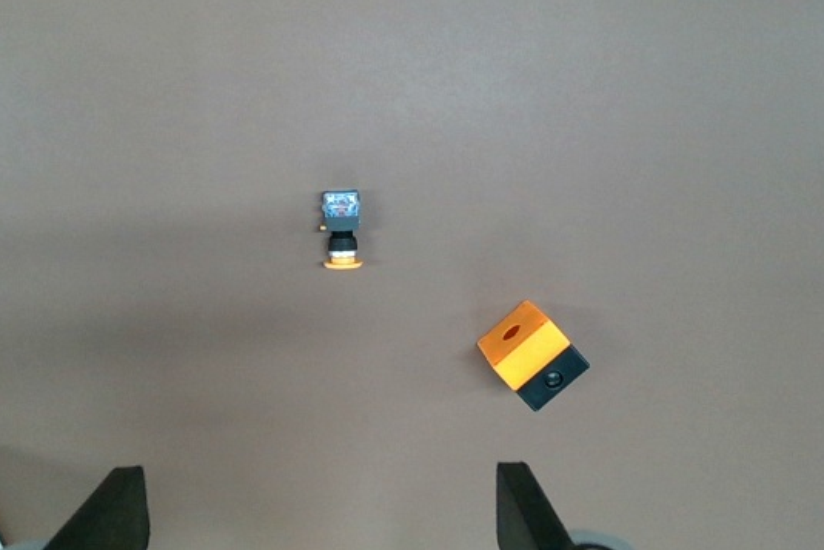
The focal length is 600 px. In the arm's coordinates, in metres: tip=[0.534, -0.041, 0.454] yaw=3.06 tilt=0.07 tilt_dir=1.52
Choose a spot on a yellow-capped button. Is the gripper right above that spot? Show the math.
Yellow-capped button: pixel (345, 227)
Spot straight below the gripper: (344, 239)
Error right in the picture ≈ 0.002 m
Error up in the picture ≈ 0.012 m
Picture right, in the arm's axes = (cos(yaw), sin(yaw)) = (cos(3.06), sin(3.06)) = (-0.997, 0.082)
Picture up, in the arm's axes = (-sin(yaw), cos(yaw)) = (-0.082, -0.997)
Move = error right × picture right + error up × picture up = 0.002 × (-0.997, 0.082) + 0.012 × (-0.082, -0.997) = (-0.003, -0.012) m
Target = tip + move = (0.534, -0.041) + (-0.003, -0.012) = (0.531, -0.053) m
Length of the move = √((-0.003)² + (-0.012)²) = 0.012 m
Lined up (within 0.02 m)? 0.012 < 0.02, so yes
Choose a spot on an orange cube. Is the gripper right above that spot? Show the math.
Orange cube: pixel (530, 353)
Spot straight below the gripper: (344, 239)
Error right in the picture ≈ 0.176 m
Error up in the picture ≈ -0.105 m
Picture right, in the arm's axes = (cos(yaw), sin(yaw)) = (cos(3.06), sin(3.06)) = (-0.997, 0.082)
Picture up, in the arm's axes = (-sin(yaw), cos(yaw)) = (-0.082, -0.997)
Move = error right × picture right + error up × picture up = 0.176 × (-0.997, 0.082) + (-0.105) × (-0.082, -0.997) = (-0.167, 0.119) m
Target = tip + move = (0.534, -0.041) + (-0.167, 0.119) = (0.367, 0.078) m
Length of the move = √((-0.167)² + 0.119²) = 0.205 m
Lined up (within 0.02 m)? 0.205 ≥ 0.02, so no
